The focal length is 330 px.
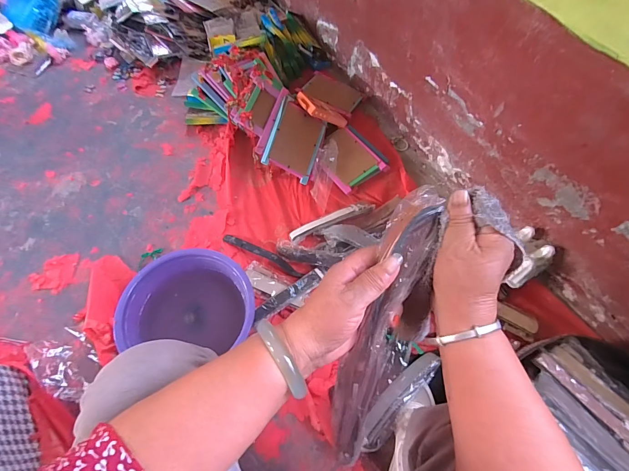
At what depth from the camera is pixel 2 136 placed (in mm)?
1105

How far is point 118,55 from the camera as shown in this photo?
1.31 m

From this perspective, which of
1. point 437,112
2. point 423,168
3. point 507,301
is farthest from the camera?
point 423,168

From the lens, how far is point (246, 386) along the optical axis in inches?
10.45

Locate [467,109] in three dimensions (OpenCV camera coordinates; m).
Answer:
(0.400, -0.329, 0.873)

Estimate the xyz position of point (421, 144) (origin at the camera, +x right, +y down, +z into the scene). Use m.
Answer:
(0.352, -0.298, 1.097)

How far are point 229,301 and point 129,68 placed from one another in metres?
1.06

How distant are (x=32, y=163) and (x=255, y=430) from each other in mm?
1211

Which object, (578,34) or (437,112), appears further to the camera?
(437,112)

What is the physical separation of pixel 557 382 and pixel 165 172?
3.702 ft

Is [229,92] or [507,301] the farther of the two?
[229,92]

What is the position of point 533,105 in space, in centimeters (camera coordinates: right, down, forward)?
(47.7, -28.3, 72.6)

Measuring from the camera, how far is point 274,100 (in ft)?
3.34

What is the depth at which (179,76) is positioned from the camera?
4.143 ft

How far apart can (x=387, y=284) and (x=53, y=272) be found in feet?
3.14

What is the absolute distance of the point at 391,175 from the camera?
1.07 metres

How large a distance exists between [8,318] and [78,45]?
45.08 inches

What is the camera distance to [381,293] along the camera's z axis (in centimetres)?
28.8

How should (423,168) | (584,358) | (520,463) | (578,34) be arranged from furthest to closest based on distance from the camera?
1. (423,168)
2. (584,358)
3. (578,34)
4. (520,463)

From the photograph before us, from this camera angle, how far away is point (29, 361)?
2.445 ft

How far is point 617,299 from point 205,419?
3.052ft

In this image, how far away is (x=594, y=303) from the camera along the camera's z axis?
0.82m

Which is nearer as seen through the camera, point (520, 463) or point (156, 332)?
point (520, 463)
